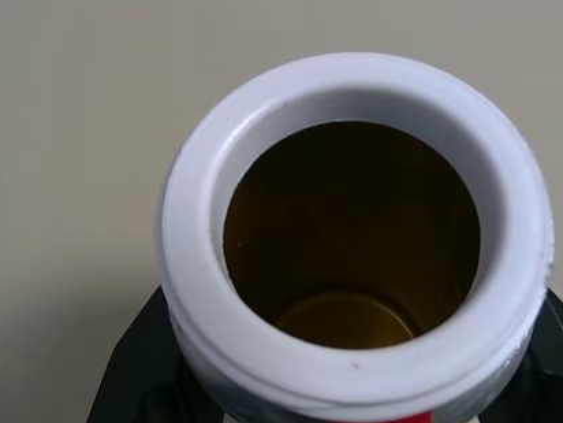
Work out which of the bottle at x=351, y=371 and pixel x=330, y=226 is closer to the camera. The bottle at x=351, y=371.
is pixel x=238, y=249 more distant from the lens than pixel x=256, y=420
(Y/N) Y.
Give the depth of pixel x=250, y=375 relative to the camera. About 6.7cm.
